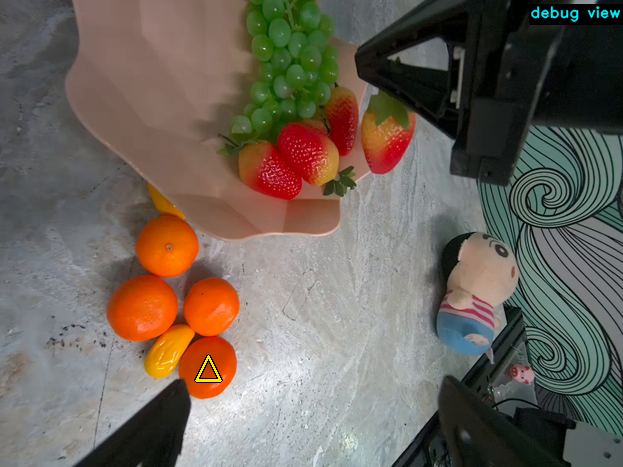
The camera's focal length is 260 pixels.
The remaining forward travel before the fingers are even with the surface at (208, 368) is 7.6 cm.
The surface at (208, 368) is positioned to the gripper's left.
